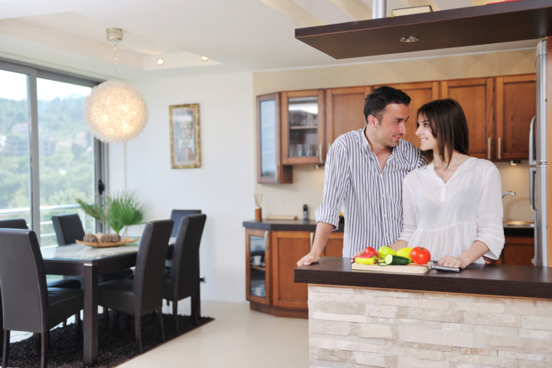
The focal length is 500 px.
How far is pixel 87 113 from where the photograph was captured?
4.42 meters

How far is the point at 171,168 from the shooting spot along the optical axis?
6043 mm

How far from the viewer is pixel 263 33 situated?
4098mm

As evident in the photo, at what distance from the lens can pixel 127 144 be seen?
6250 mm

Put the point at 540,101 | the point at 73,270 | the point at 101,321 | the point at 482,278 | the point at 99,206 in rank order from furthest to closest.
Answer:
the point at 99,206, the point at 101,321, the point at 73,270, the point at 540,101, the point at 482,278

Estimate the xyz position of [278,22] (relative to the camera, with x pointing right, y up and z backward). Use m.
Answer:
(0.02, 1.24, -3.81)

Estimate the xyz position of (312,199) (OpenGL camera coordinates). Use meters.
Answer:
(0.40, -0.16, -5.44)

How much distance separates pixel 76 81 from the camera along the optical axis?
19.2 ft

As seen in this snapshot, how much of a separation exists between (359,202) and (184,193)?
12.3 feet

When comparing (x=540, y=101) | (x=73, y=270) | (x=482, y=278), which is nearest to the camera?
(x=482, y=278)

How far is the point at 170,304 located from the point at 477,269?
4295 millimetres

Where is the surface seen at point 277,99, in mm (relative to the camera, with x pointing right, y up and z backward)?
(14, 879, -5184)

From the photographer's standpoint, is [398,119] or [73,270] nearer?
[398,119]

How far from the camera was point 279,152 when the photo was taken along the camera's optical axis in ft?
17.0

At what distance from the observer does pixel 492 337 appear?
5.84 ft

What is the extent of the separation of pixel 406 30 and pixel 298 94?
121 inches

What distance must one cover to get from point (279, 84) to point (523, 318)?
13.4 ft

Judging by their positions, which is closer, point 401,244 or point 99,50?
point 401,244

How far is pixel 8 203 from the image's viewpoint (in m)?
4.93

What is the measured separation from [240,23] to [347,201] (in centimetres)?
195

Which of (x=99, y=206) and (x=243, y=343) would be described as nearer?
(x=243, y=343)

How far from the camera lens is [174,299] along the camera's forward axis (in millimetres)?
4406

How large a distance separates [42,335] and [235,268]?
2528 millimetres
